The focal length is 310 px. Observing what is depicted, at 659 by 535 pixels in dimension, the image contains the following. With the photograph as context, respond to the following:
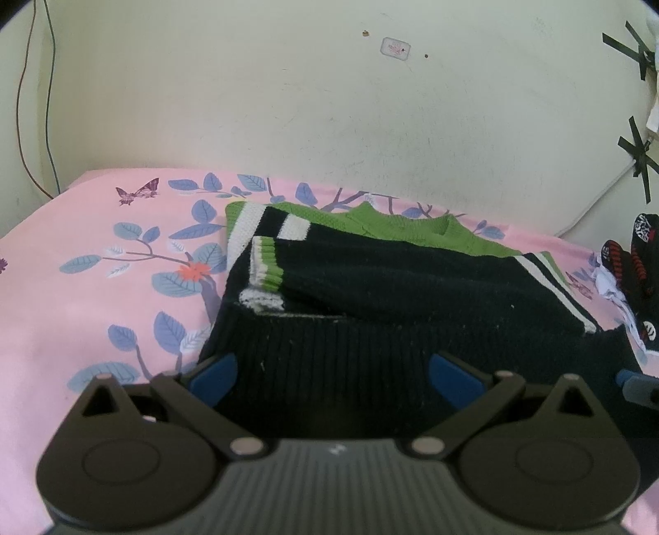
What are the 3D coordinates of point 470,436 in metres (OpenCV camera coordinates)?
(0.032, 0.036, 0.061)

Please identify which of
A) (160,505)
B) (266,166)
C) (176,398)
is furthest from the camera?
(266,166)

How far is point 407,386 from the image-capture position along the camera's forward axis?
14.9cm

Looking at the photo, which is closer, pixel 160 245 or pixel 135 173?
pixel 160 245

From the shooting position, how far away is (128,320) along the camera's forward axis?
0.532 ft

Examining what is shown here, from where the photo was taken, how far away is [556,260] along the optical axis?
0.393 meters

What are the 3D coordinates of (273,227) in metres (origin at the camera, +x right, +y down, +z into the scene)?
(-0.051, -0.045, 0.244)

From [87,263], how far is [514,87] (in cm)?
52.5

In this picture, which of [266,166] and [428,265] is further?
[266,166]

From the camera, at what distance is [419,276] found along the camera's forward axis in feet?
0.693

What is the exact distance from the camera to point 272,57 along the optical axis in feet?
0.944

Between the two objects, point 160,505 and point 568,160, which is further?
point 568,160

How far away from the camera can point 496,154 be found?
360mm

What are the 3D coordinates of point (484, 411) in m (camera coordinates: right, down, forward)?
(0.040, 0.035, 0.070)

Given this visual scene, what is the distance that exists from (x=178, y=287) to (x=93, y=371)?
0.087 meters

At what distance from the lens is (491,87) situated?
303 millimetres

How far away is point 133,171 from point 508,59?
1.757 ft

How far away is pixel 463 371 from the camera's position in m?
0.109

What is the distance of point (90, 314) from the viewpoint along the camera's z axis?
156mm

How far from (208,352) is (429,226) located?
0.963 feet

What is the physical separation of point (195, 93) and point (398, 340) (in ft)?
1.228

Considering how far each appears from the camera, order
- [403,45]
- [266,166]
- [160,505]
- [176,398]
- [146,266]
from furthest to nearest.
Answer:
[266,166]
[403,45]
[146,266]
[176,398]
[160,505]

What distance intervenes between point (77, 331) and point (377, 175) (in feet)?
1.219
